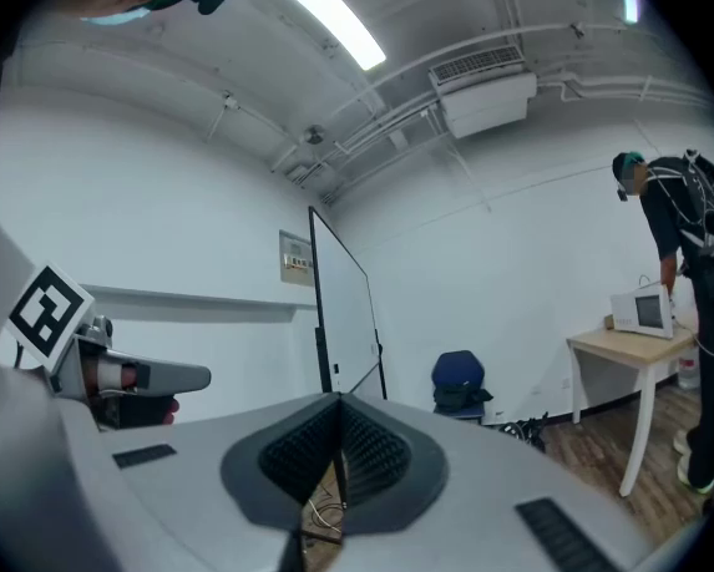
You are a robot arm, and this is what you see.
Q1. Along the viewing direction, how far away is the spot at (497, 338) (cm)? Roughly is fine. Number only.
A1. 146

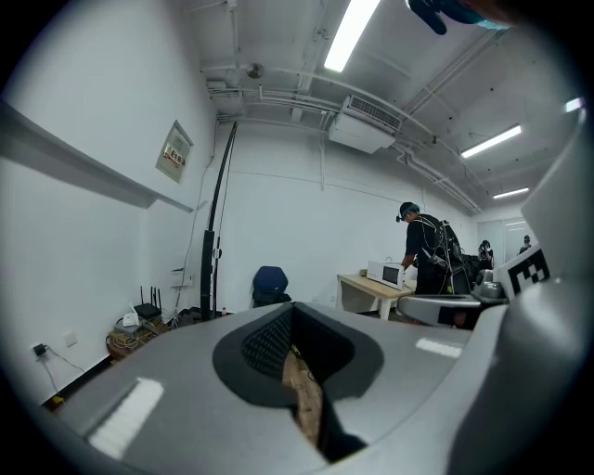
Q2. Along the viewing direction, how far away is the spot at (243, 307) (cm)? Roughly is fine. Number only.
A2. 183

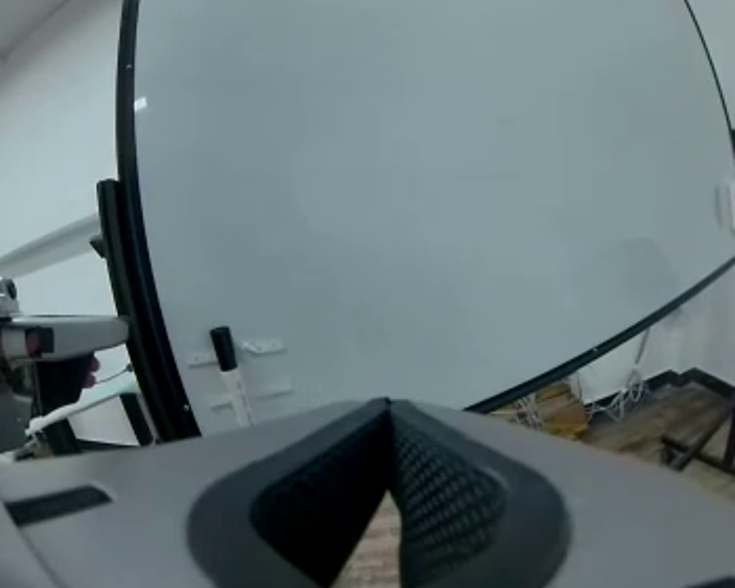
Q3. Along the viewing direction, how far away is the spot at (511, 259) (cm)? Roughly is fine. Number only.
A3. 33

